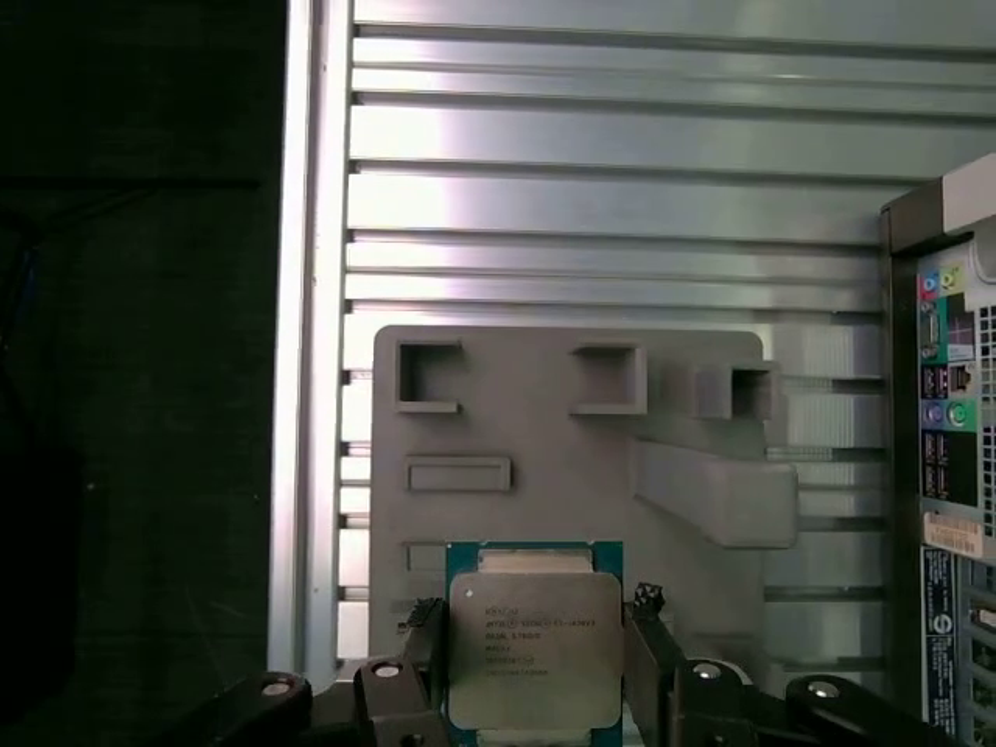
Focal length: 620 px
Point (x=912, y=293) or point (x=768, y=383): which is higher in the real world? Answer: point (x=768, y=383)
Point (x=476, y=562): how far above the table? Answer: ~185 millimeters
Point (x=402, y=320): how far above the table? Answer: ~0 millimeters
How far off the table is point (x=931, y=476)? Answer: ~23 millimeters
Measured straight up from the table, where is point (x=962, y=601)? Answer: ~17 millimeters
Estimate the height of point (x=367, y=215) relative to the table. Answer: ~0 millimeters
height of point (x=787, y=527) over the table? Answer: ~143 millimeters
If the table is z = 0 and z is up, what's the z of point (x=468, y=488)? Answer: ~15 millimeters
